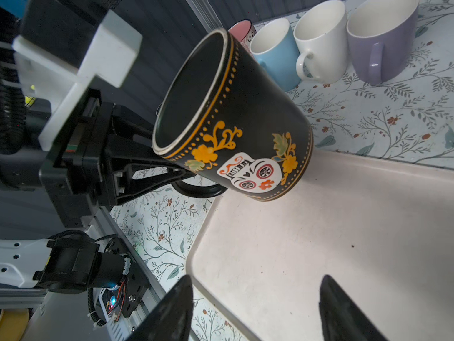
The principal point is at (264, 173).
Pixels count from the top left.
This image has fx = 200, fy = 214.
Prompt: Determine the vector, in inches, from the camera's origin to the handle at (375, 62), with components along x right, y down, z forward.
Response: (6.4, -5.5, 10.6)

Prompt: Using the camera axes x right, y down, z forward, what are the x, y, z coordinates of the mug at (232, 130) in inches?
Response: (-0.7, -1.0, 5.4)

